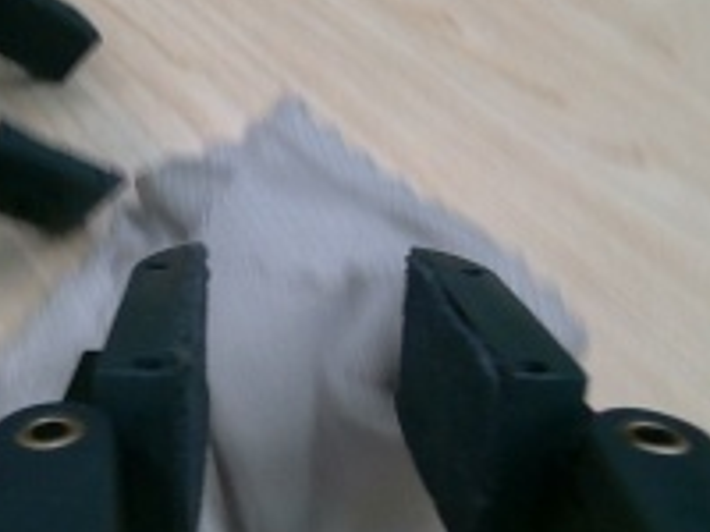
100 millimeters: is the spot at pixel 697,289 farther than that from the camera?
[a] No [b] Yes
[b] Yes
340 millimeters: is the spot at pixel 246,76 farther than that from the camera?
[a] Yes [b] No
[b] No
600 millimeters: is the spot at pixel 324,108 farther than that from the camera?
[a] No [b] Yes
[a] No
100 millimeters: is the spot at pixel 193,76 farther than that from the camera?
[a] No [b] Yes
[b] Yes
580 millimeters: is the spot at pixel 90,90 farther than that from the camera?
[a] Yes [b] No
[b] No
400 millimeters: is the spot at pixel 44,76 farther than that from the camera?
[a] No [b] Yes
[a] No
